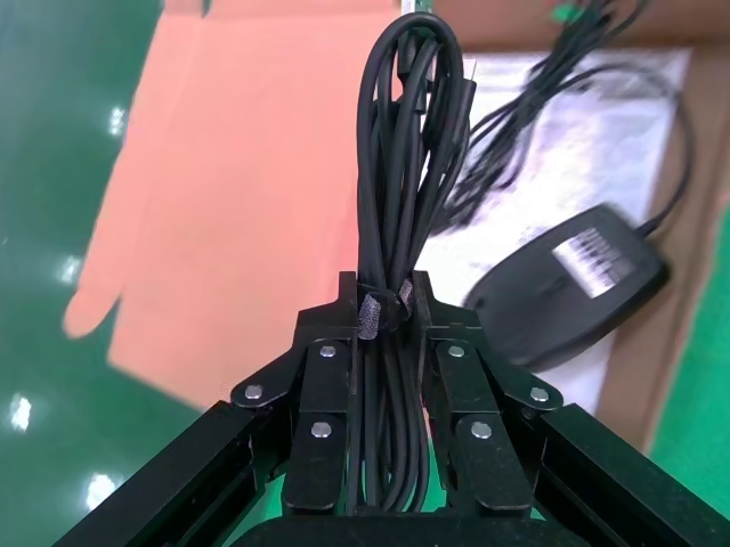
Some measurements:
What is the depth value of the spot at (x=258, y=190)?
13.5 in
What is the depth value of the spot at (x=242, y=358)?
12.7 in
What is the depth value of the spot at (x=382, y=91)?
5.6 in
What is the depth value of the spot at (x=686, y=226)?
9.3 in
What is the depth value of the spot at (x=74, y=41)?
20.7 in
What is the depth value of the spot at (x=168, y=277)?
14.6 in
